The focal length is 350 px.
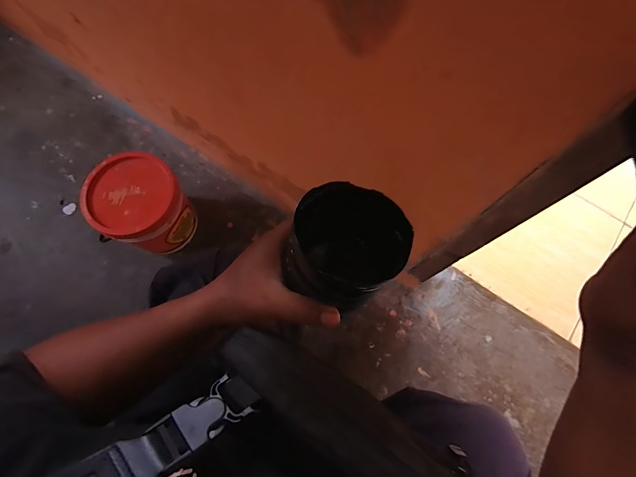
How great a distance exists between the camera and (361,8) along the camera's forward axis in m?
0.31

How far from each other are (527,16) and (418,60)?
0.10 m

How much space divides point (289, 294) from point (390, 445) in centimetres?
13.6

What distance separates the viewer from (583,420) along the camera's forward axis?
28.6 cm

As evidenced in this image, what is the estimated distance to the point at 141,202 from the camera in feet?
2.46

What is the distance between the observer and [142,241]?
77.1cm

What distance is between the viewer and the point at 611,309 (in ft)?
0.82

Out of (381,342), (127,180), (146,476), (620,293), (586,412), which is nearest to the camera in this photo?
(146,476)

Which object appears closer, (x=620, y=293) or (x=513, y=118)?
(x=620, y=293)

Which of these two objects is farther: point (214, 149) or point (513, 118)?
point (214, 149)

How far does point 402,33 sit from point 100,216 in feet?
2.28

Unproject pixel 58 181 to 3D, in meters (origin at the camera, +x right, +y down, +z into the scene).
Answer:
(-0.721, -0.158, 0.964)

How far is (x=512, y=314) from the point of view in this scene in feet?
2.82

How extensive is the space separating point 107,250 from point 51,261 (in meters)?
0.17

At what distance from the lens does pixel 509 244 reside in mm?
880

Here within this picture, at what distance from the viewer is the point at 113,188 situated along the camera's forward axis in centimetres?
75.6

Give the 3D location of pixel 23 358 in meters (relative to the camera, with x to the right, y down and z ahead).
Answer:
(-0.263, 0.107, 0.310)

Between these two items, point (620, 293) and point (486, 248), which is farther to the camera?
point (486, 248)

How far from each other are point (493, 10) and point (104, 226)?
0.76 meters

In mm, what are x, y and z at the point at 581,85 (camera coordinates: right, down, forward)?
(196, -114, 258)

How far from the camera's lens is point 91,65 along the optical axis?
89.3 cm

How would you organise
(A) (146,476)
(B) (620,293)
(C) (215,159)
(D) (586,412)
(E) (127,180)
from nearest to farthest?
(A) (146,476)
(B) (620,293)
(D) (586,412)
(E) (127,180)
(C) (215,159)

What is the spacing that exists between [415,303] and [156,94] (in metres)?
0.82
